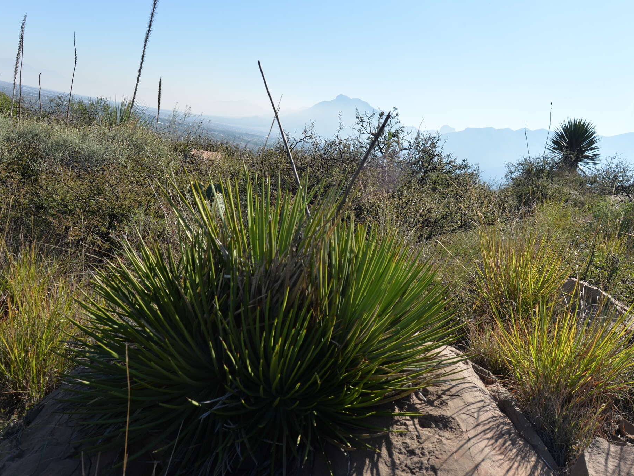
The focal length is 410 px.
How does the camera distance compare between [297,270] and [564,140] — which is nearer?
[297,270]

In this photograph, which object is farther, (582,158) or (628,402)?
(582,158)

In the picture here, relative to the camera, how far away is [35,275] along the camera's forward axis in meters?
3.30

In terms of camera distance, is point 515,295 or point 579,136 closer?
point 515,295

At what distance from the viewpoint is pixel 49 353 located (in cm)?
267

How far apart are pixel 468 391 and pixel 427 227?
3684 mm

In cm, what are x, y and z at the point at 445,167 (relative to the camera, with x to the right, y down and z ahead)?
(251, -138, 782)

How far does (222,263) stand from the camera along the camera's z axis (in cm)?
194

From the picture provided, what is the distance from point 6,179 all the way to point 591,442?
660 cm

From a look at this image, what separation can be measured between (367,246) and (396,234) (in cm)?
33

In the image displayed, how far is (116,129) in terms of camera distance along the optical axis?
9167mm

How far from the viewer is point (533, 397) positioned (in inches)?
90.1

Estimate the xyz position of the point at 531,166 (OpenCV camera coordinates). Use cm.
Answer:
(756, -252, 1403)

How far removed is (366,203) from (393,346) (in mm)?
3761

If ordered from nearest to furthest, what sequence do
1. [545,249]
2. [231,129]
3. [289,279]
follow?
[289,279]
[545,249]
[231,129]

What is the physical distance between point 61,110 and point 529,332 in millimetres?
14715

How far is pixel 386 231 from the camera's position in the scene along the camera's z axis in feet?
9.74

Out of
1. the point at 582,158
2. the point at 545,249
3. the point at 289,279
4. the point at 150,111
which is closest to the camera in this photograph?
the point at 289,279

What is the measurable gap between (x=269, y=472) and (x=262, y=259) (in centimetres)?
89

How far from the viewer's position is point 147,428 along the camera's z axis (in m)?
1.76

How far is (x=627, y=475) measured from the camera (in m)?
1.84

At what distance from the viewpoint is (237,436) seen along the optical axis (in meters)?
1.70

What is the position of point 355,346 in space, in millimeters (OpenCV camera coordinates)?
(174, 480, 1796)
